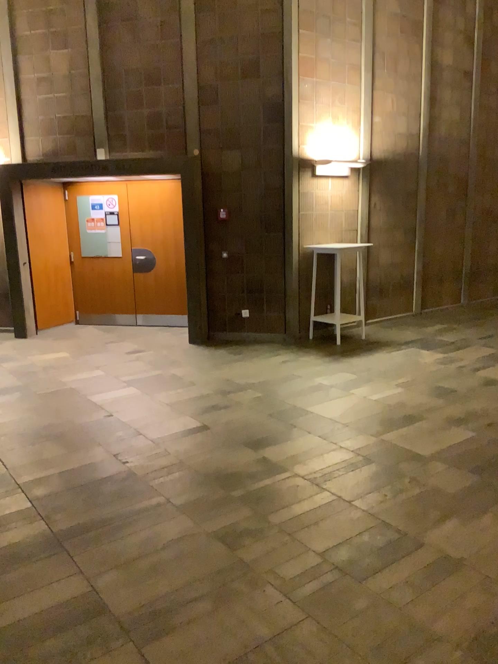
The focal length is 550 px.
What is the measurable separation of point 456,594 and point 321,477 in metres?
1.13

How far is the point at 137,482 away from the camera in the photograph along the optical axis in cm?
325

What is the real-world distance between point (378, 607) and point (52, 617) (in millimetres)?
1284

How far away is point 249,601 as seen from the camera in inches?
87.8

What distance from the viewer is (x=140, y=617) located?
7.06 ft

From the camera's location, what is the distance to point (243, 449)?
147 inches

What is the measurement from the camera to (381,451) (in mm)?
3609

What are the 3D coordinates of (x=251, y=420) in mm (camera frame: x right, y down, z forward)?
(28, 735, 4246)

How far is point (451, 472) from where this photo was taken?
330cm

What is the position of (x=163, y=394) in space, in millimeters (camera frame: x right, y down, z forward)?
(-746, 614, 4871)

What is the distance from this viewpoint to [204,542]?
2.63 meters

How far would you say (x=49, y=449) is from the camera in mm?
3732

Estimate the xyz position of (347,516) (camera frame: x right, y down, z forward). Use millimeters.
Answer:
(512, 984, 2836)

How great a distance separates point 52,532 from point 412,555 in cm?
173

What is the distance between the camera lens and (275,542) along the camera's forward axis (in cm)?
262

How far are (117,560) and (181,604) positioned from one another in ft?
1.44
